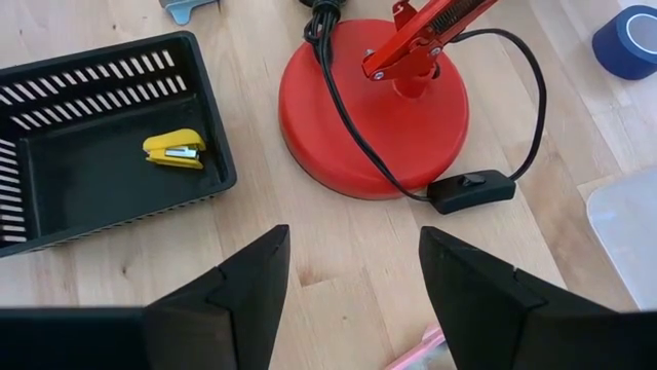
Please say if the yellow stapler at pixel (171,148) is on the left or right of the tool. Left
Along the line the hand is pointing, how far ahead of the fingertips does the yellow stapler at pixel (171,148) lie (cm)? 12.9 centimeters
